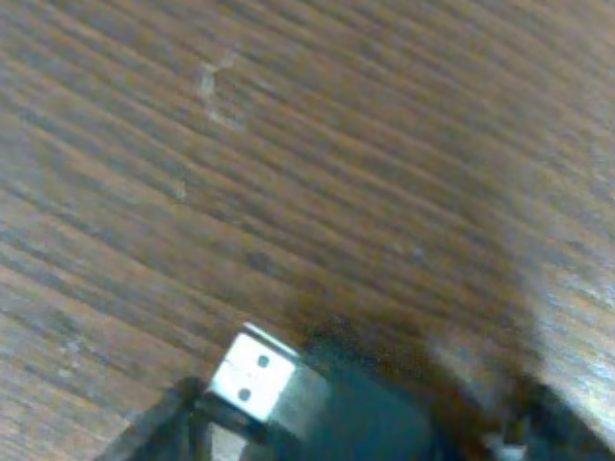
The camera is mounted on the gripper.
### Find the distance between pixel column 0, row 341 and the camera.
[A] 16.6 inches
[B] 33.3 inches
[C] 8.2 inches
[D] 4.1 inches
D

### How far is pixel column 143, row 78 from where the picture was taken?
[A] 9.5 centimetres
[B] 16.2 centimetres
A

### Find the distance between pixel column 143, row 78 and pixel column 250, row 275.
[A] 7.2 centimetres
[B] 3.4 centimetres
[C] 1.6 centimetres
B

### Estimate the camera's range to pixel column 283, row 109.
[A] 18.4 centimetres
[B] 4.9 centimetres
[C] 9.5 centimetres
C

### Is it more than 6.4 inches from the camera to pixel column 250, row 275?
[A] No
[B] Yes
A

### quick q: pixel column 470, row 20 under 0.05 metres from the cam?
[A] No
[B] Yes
A

